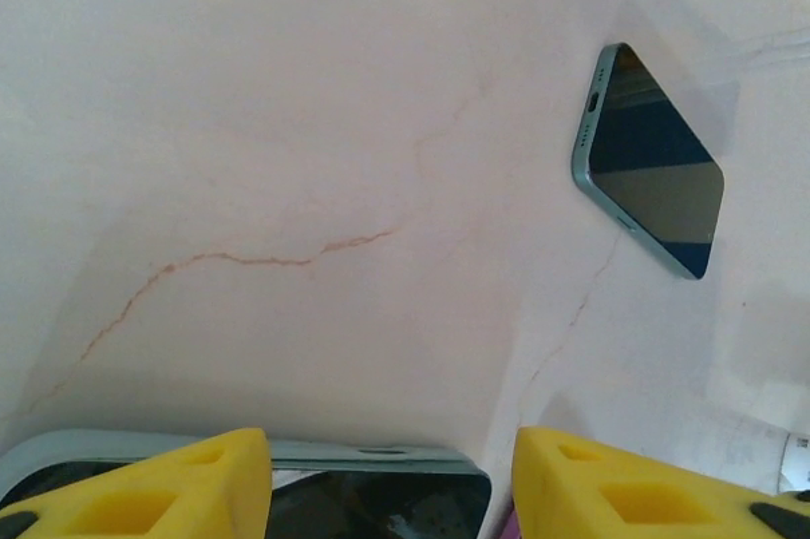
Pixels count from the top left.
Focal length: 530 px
gripper has to go right for the phone? Answer yes or no. Answer: Yes.
What's the camera depth reading for the phone? Answer: Roughly 9.9 inches.
